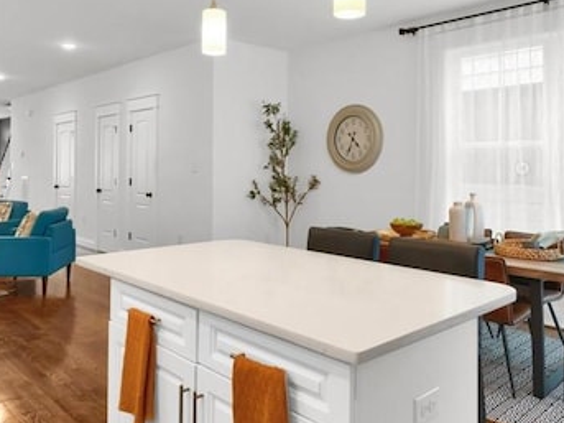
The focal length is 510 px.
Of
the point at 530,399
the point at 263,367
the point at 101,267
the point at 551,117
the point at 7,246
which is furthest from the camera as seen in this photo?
the point at 7,246

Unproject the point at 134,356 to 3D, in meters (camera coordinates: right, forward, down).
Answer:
(-0.52, 1.79, 0.50)

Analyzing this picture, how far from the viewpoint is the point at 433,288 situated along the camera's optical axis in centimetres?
170

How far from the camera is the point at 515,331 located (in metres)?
4.21

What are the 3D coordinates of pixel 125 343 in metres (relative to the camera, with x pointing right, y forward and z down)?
(-0.58, 1.88, 0.48)

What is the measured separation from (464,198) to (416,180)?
1.54ft

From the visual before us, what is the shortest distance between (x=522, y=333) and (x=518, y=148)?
4.84ft

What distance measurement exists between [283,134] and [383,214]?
156 centimetres

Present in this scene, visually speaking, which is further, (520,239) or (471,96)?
(471,96)

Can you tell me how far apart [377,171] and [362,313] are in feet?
13.0

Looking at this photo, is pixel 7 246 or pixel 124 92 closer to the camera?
pixel 7 246

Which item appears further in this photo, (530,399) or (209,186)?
(209,186)

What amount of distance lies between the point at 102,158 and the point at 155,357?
20.0ft

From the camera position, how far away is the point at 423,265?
2.24 meters

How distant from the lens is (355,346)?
1.13 meters

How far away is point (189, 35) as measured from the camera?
210 inches

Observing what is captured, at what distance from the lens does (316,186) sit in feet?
19.1

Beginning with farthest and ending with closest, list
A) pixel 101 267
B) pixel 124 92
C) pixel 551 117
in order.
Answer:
pixel 124 92, pixel 551 117, pixel 101 267

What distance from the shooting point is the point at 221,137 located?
5500mm

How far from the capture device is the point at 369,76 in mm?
5236

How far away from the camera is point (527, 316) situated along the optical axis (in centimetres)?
309

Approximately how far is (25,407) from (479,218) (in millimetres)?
2836

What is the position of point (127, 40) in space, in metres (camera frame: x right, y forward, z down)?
(-1.75, 5.55, -1.94)
